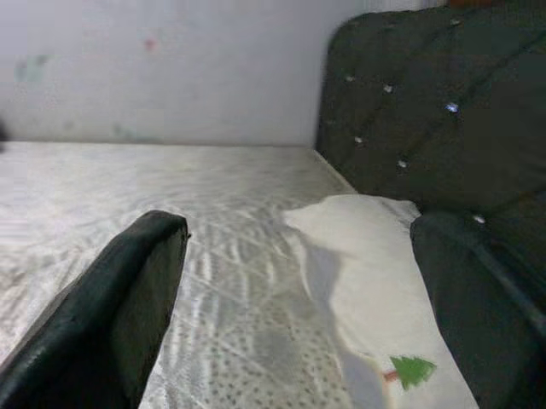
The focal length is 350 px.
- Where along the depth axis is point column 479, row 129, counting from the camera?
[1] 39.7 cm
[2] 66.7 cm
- 2
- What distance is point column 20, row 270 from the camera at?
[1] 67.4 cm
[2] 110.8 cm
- 1
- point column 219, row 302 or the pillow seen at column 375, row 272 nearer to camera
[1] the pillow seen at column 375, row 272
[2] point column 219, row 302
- 1
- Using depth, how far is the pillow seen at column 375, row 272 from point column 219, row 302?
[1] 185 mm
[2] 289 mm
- 2
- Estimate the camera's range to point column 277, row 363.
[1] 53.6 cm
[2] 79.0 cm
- 1
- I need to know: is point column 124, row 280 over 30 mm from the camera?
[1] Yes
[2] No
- 1
